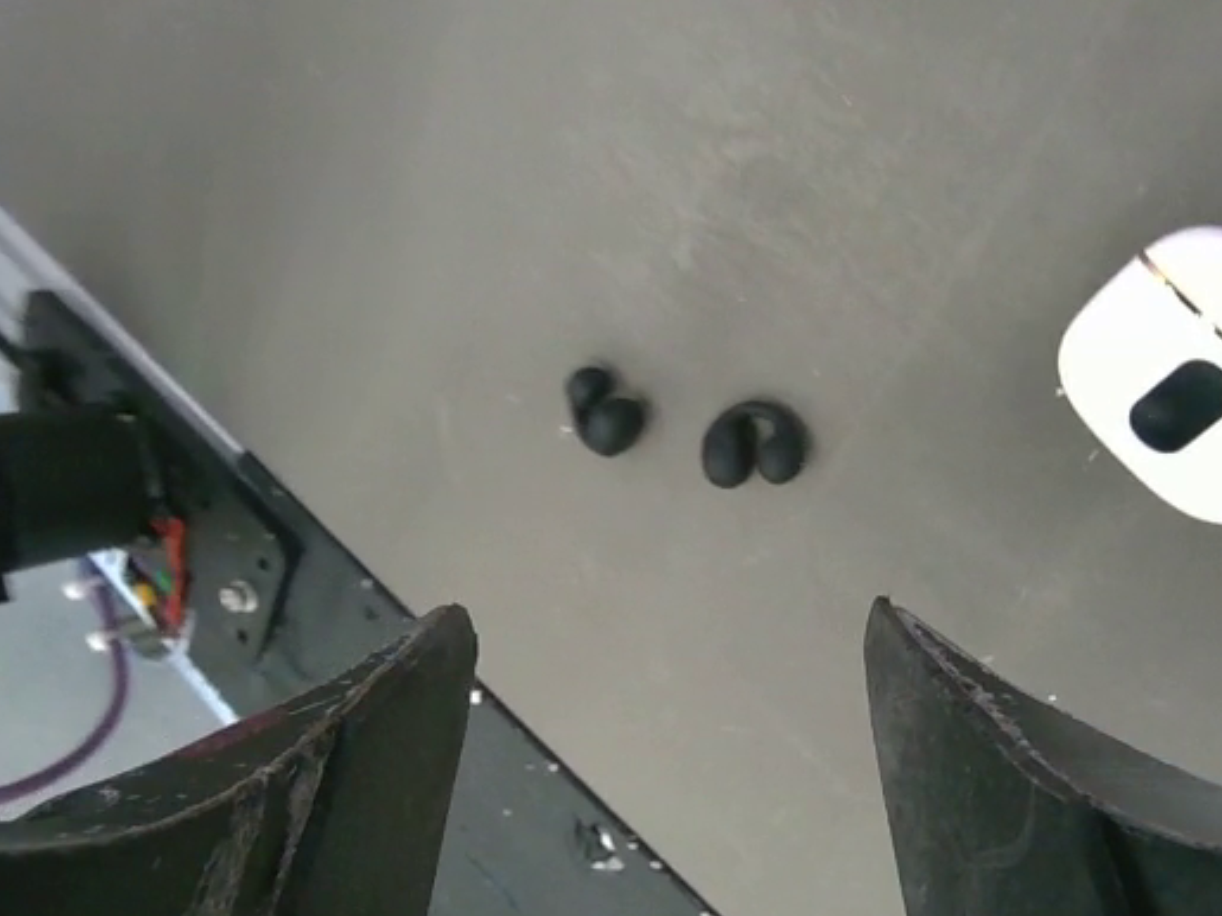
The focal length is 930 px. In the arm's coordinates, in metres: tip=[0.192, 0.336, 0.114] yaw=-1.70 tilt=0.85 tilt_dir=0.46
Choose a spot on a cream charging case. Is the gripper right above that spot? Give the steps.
Cream charging case: pixel (1211, 366)
Spot straight below the gripper: (886, 516)
Offset right in the image ≈ 0.068 m
Offset up in the image ≈ 0.041 m
Image right, in the arm's axes = (cos(yaw), sin(yaw)) = (cos(-1.70), sin(-1.70)) = (-0.129, -0.992)
Image up, in the arm's axes = (-sin(yaw), cos(yaw)) = (0.992, -0.129)
Move = offset right · image right + offset up · image up = 0.068 · (-0.129, -0.992) + 0.041 · (0.992, -0.129) = (0.032, -0.073) m
Target = tip + move = (0.192, 0.336) + (0.032, -0.073) = (0.224, 0.263) m
Length of the move = √(0.032² + (-0.073)²) = 0.080 m
Lined up (within 0.02 m)? 0.080 ≥ 0.02, so no
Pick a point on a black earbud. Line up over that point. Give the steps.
Black earbud: pixel (765, 437)
Spot straight below the gripper: (886, 516)
Offset right in the image ≈ -0.033 m
Offset up in the image ≈ 0.018 m
Image right, in the arm's axes = (cos(yaw), sin(yaw)) = (cos(-1.70), sin(-1.70)) = (-0.129, -0.992)
Image up, in the arm's axes = (-sin(yaw), cos(yaw)) = (0.992, -0.129)
Move = offset right · image right + offset up · image up = -0.033 · (-0.129, -0.992) + 0.018 · (0.992, -0.129) = (0.022, 0.030) m
Target = tip + move = (0.192, 0.336) + (0.022, 0.030) = (0.214, 0.366) m
Length of the move = √(0.022² + 0.030²) = 0.037 m
Lined up already (within 0.02 m)? 0.037 ≥ 0.02, so no
